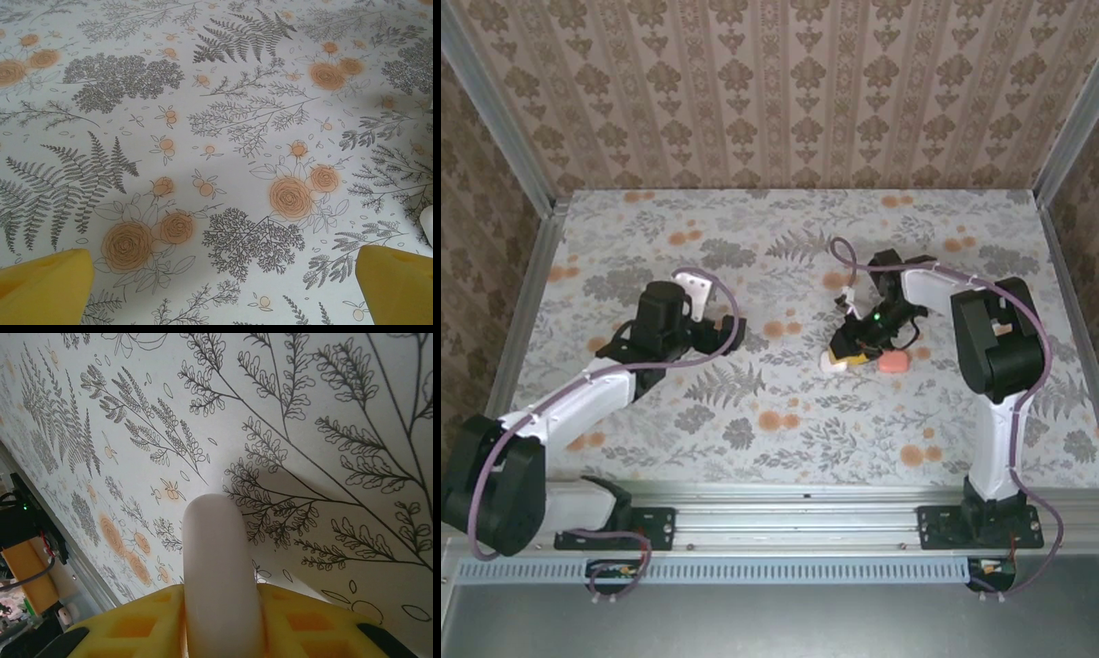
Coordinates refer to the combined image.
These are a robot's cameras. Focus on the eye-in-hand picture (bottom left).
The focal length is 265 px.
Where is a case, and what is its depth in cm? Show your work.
Location: (220, 570)
Edges: (184, 579), (253, 574)
Span in pixels = √((253 - 184)² + (579 - 574)²) = 69 px
True span ≈ 2.0 cm
Distance from the camera = focal length × true span / span in pixels = 265 × 2.0 / 69 = 7.7 cm
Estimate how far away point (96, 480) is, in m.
0.20
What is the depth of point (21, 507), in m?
0.43
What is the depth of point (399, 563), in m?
0.07
